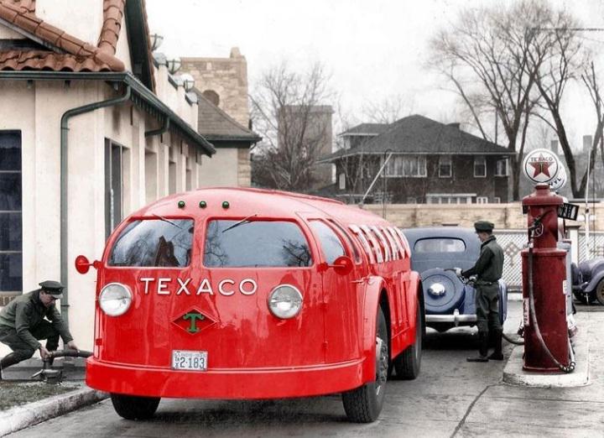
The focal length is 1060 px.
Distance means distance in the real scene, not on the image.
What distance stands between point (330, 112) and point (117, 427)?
2617 inches

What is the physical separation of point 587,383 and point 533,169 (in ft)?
9.54

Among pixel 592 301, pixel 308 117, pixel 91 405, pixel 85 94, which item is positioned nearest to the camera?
pixel 91 405

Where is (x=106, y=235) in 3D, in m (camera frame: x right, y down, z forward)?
(-2.76, 0.23, 15.08)

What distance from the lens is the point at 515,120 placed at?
68500 millimetres

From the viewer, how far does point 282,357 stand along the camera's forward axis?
820 cm

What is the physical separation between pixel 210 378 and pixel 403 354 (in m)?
4.47

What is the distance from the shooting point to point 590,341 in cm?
1587

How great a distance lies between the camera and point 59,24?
14367 mm

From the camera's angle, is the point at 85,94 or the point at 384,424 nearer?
the point at 384,424

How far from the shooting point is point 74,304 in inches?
544

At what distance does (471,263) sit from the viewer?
52.7 feet

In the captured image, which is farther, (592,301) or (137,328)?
(592,301)

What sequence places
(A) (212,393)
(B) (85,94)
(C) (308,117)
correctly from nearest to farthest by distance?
(A) (212,393) → (B) (85,94) → (C) (308,117)

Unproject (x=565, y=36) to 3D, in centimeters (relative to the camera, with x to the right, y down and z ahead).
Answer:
(1561, -1080, 6300)

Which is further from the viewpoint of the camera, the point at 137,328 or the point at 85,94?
the point at 85,94

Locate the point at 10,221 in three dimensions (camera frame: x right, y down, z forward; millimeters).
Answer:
(-3876, 28, 14156)

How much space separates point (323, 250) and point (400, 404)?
2572 millimetres

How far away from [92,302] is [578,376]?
618 cm

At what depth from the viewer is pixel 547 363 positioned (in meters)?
11.7

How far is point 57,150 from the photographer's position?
13859 mm

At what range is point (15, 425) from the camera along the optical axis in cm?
907

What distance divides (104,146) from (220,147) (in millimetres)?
22363
